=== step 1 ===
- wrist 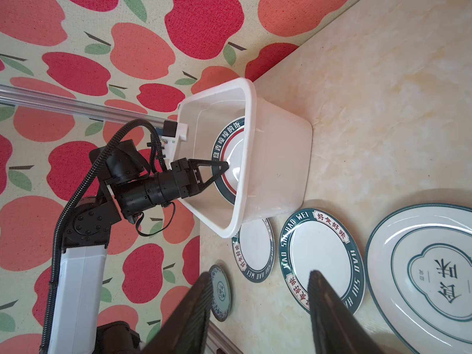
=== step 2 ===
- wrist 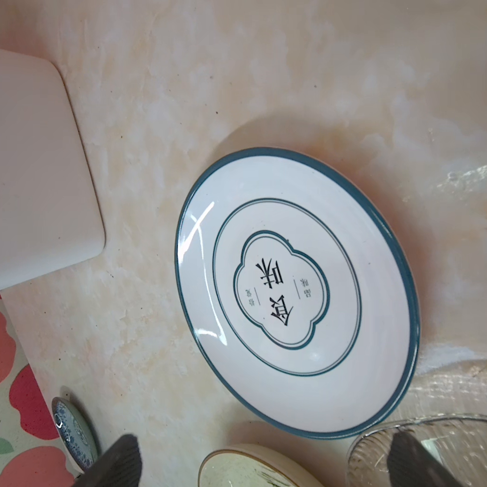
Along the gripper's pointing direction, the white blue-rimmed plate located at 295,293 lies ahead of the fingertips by 117 mm.
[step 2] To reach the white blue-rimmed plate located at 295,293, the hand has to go right.
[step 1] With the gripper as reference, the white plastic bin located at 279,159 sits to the right.
